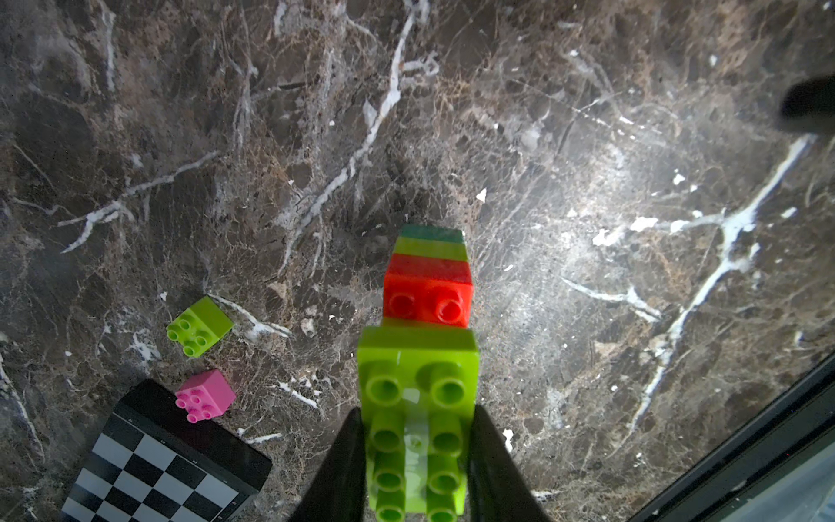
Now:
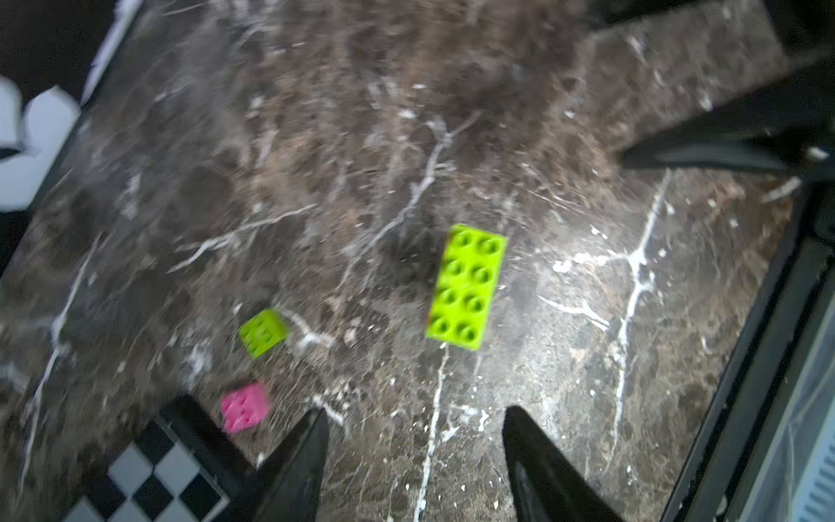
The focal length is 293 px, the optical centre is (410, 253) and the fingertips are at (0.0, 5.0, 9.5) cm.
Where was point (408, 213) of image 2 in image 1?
[363, 159]
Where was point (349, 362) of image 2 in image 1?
[312, 352]
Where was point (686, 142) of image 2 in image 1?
out of view
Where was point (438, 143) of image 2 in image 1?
[405, 15]
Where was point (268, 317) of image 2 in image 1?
[196, 317]
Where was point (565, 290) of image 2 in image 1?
[605, 271]
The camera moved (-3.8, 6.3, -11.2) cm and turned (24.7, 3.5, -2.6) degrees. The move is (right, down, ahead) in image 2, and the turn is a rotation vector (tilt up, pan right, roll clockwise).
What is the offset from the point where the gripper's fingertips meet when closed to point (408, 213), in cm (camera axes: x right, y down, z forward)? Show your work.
Same point in image 1: (363, 159)
Lens distortion: small
Corrected for the turn = (363, 159) rotated by (-24.7, -3.5, 2.6) degrees = (348, 286)
Parallax in y = 286 - 213 = 73 px
Pixels from centre = 286 - 253 = 33 px
Depth = (focal length · move down - pixels from centre · move ahead) / parallax = (293 · 6.3 - 33 · (-11.2)) / 73 = (1845.9 - (-369.6)) / 73 = 2215.5 / 73 = 30.3 cm
Right of the camera ≈ -0.2 cm
Down from the camera ≈ -3.9 cm
From the fingertips = (right, down, depth) - fingertips = (-0.2, -3.9, 30.3) - (0.0, 5.0, 9.5) = (-0.2, -8.9, 20.8) cm
Between the fingers? no
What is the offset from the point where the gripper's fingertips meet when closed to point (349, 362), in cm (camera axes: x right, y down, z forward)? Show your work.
Same point in image 1: (312, 352)
Lens distortion: small
Corrected for the turn = (312, 352) rotated by (-24.7, -3.5, 2.6) degrees = (248, 528)
Parallax in y = 528 - 362 = 166 px
Pixels from centre = 528 - 253 = 275 px
Depth = (focal length · move down - pixels from centre · move ahead) / parallax = (293 · 6.3 - 275 · (-11.2)) / 166 = (1845.9 - (-3080)) / 166 = 4925.9 / 166 = 29.7 cm
Right of the camera ≈ -6.2 cm
Down from the camera ≈ 10.3 cm
From the fingertips = (right, down, depth) - fingertips = (-6.2, 10.3, 29.7) - (0.0, 5.0, 9.5) = (-6.2, 5.3, 20.2) cm
Between the fingers? no
